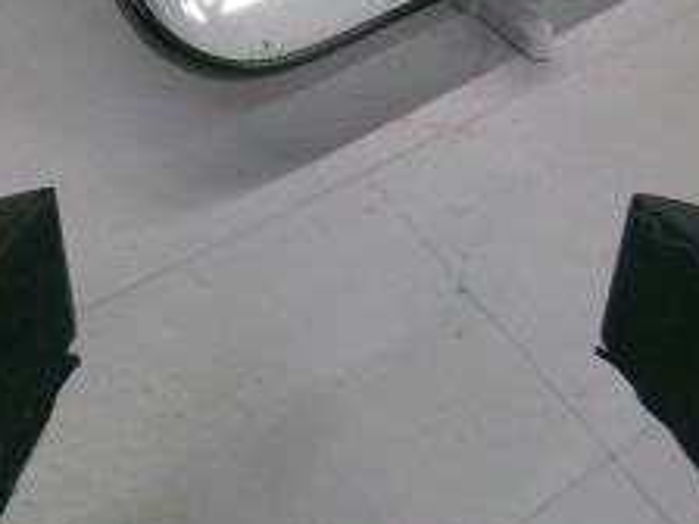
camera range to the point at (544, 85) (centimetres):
21
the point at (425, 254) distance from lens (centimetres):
17
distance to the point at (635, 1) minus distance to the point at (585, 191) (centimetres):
5
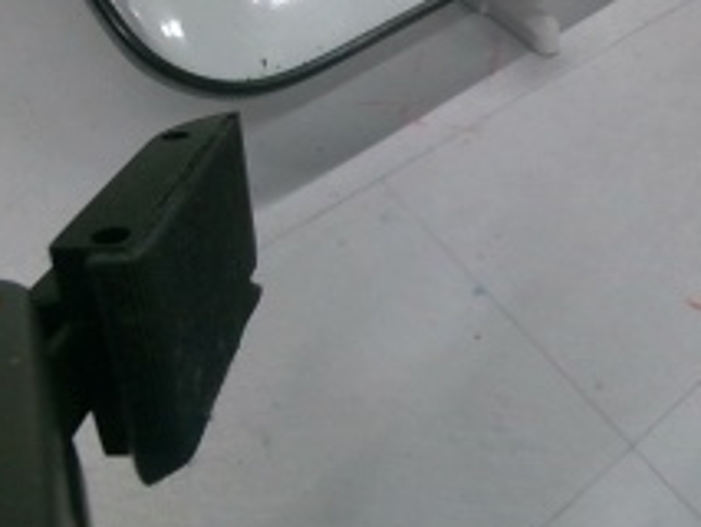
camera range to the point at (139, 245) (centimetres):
8
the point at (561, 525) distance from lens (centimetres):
14
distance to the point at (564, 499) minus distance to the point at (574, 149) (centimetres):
-5
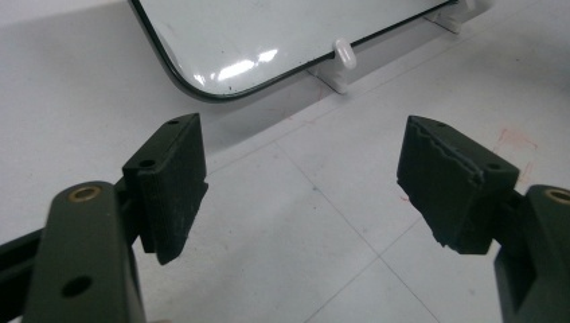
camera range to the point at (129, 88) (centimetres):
21
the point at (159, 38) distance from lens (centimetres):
15
